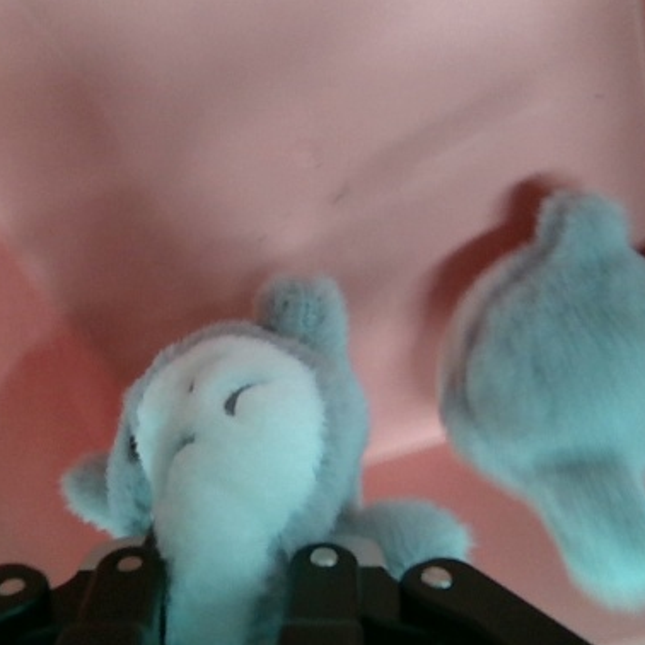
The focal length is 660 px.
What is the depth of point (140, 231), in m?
0.235
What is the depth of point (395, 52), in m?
0.204
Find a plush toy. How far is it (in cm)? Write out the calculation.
Position in the image: (579, 347)
Edges: (542, 518), (622, 212)
Size in the image = sqrt((622 - 542)^2 + (518 - 212)^2) = 316 px
Actual size ≈ 9.6 cm
Depth = focal length * actual size / size in the image = 660 * 9.6 / 316 = 20.1 cm
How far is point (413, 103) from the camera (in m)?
0.213
